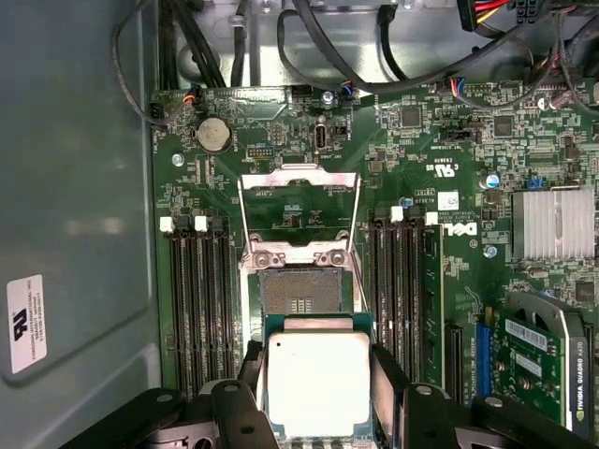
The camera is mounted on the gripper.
the motherboard seen at (440, 186) observed depth:
9 inches
farther of the surface at (431, 84) and the cpu seen at (318, 383):
The surface at (431, 84)
depth reading for the socket seen at (299, 292):
9 inches
